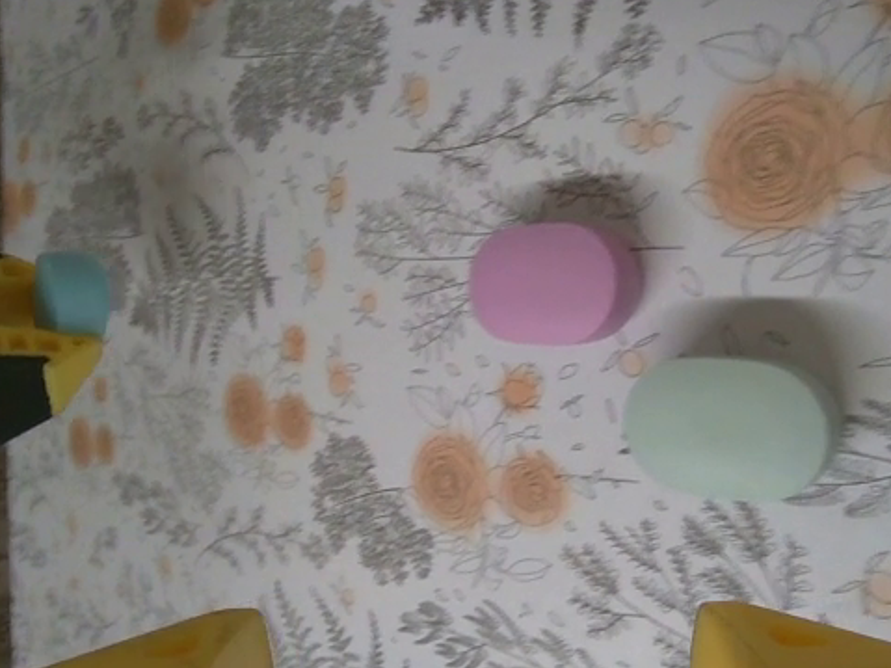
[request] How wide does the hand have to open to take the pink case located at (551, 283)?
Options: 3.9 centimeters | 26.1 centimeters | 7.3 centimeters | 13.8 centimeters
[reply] 3.9 centimeters
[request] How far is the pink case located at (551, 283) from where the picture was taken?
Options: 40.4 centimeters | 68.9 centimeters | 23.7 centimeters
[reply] 23.7 centimeters
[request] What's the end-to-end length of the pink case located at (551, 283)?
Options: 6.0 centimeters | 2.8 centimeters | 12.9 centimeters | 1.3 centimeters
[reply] 6.0 centimeters
